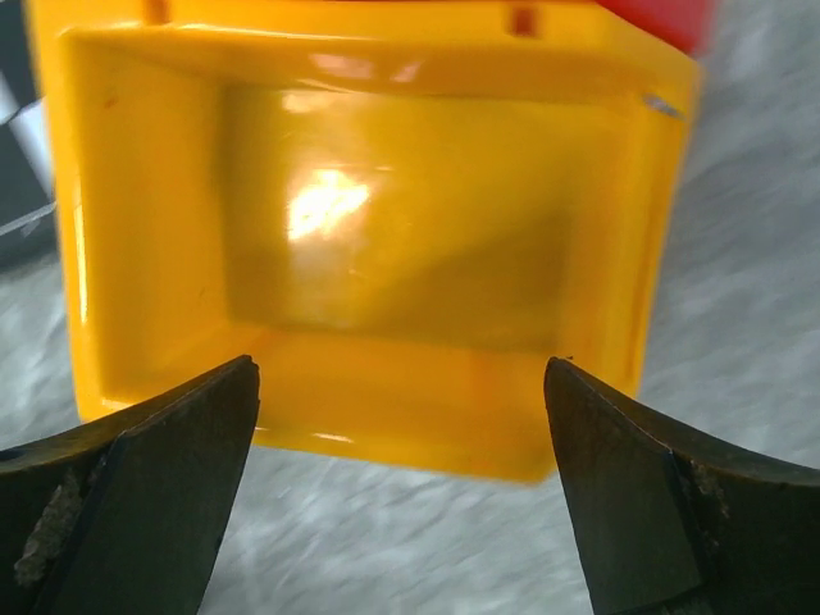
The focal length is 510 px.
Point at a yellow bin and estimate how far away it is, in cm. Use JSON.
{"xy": [400, 201], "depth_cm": 20.1}
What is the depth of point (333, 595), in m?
0.26
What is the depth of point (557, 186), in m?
0.19
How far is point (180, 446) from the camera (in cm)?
9.9
